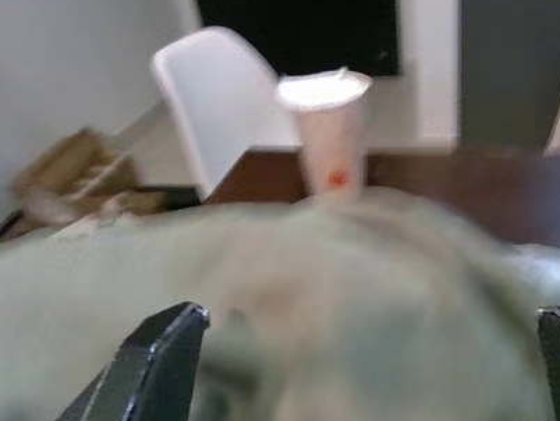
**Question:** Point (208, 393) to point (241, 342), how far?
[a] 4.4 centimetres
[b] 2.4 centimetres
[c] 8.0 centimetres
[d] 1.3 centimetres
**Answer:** d

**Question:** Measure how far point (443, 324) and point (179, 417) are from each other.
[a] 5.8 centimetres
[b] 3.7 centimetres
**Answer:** a

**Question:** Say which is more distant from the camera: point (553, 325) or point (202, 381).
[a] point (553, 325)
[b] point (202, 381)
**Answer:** b

